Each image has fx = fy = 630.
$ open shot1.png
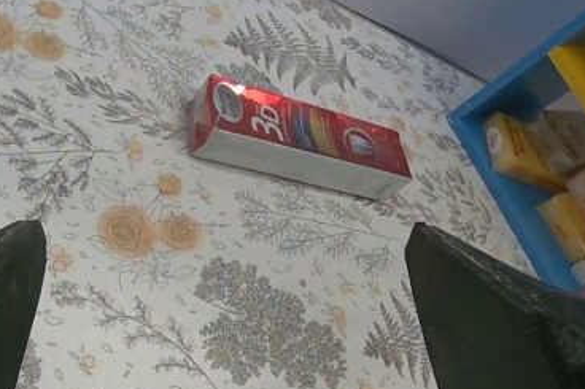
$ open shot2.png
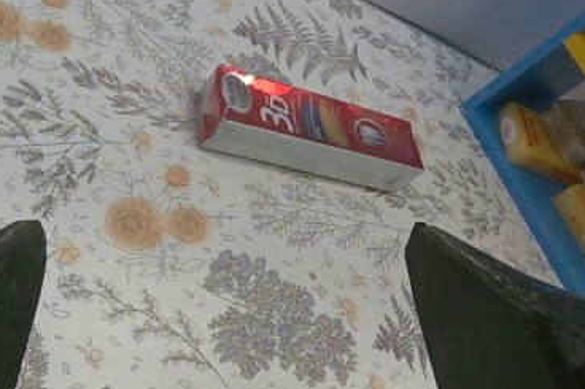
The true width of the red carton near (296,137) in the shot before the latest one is 6.5 cm.
